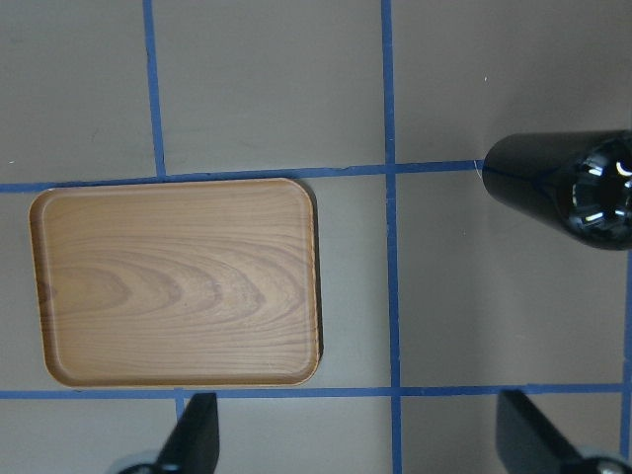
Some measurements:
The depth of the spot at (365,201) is 0.478 meters.
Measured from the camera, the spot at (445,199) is 0.472 meters away.
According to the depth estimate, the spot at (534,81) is 0.453 meters from the camera.
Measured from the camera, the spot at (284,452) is 0.517 meters away.
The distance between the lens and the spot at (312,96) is 0.469 meters.
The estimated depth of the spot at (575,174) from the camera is 0.279 meters.
